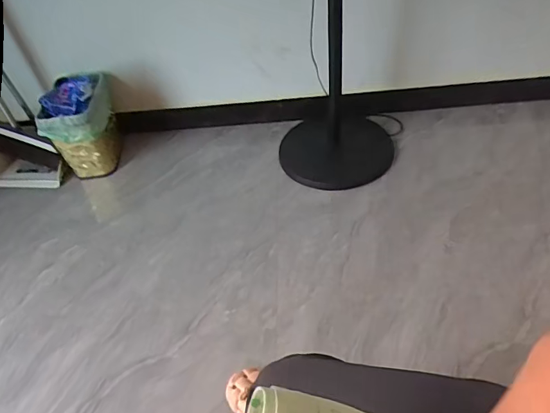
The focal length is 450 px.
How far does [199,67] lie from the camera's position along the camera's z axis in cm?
148.8

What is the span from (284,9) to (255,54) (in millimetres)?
258

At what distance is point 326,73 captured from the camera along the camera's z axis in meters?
1.256

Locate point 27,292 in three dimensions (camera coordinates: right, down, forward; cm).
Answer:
(-66.2, 23.0, 121.1)

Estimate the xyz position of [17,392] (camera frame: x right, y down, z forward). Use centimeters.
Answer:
(-59.2, 42.6, 104.2)

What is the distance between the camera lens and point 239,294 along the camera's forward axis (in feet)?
3.805

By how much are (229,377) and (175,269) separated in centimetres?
37.0

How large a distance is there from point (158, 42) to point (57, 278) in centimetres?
78.1

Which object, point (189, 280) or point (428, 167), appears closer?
point (189, 280)

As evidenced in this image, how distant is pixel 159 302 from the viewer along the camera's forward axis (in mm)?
1161

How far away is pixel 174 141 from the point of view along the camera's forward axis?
1622mm

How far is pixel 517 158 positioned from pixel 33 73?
5.178ft

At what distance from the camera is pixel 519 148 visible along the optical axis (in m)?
1.546

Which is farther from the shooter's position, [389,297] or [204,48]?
[204,48]

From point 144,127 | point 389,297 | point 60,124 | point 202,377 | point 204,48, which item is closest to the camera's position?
point 202,377

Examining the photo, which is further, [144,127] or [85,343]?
[144,127]

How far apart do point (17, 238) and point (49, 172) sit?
26.4cm

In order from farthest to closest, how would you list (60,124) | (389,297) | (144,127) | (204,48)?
1. (144,127)
2. (204,48)
3. (60,124)
4. (389,297)

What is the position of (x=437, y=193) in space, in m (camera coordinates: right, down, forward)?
(0.481, -0.039, 1.344)

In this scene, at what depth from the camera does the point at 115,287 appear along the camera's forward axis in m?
1.201

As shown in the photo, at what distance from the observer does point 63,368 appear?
1.070 m

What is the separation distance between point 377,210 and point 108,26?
1.024 metres

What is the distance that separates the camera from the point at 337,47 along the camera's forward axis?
1.142 meters
